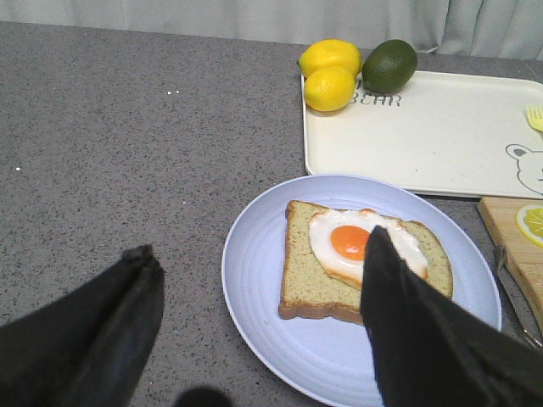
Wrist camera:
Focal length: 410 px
The depth of pixel (210, 151) is 19.2 inches.
From the lens, pixel (427, 225) is about 15.6 inches away.
The depth of pixel (272, 57) is 26.3 inches.
Pixel (226, 318) sits 13.3 inches from the camera.
The distance between the lens and pixel (283, 234) is 15.4 inches.
In this image, the depth of pixel (150, 203) is roughly 16.6 inches.
The direct distance between pixel (210, 151) and pixel (427, 225) works out to 9.8 inches.
The camera sees pixel (82, 232) at a depth of 15.3 inches.
